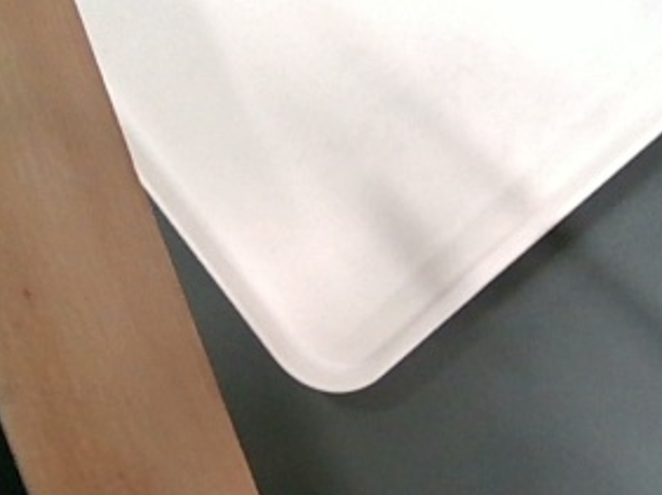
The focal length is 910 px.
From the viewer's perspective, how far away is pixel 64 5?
220 mm

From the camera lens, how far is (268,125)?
38.6 centimetres

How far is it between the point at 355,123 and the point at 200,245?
0.288 feet

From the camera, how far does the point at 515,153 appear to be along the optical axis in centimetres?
34.1

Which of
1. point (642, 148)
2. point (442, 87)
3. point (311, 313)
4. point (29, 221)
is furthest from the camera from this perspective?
point (311, 313)

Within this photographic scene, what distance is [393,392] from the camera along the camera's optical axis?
373 millimetres

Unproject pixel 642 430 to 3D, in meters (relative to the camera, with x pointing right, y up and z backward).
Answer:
(0.117, -0.069, -0.328)

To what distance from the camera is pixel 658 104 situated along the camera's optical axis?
0.316m

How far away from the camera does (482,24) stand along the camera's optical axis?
1.125 feet

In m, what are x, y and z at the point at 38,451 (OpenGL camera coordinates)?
(-0.051, -0.036, -0.162)

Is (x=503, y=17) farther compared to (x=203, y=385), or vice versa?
(x=503, y=17)

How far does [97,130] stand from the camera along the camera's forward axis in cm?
21.3

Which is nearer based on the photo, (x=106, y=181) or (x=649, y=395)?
(x=106, y=181)

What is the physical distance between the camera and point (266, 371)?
1.309 feet

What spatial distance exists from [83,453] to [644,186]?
0.228m

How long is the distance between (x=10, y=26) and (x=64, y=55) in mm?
14

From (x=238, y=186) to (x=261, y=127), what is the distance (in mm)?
27

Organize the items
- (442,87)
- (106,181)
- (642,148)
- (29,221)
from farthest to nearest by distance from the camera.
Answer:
(442,87), (642,148), (106,181), (29,221)

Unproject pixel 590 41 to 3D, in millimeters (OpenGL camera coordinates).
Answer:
(93, 73, -325)

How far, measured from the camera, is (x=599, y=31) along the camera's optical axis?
324 mm

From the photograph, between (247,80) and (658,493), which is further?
(247,80)

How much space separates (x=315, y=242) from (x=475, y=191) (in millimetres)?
72

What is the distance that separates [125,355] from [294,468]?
222mm
